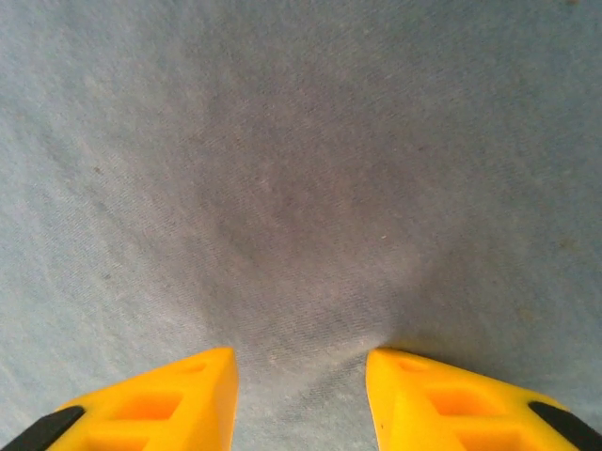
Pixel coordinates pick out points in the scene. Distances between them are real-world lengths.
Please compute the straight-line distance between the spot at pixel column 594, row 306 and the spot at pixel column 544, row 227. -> My estimate is 0.019 m.
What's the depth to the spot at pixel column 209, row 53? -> 0.071 m.
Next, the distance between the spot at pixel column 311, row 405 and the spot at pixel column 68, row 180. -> roughly 0.092 m
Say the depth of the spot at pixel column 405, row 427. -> Somewhere near 0.064 m.
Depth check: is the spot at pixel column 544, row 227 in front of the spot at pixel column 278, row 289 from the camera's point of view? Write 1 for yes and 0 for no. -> 1
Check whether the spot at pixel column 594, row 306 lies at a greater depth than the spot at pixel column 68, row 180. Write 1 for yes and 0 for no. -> 0
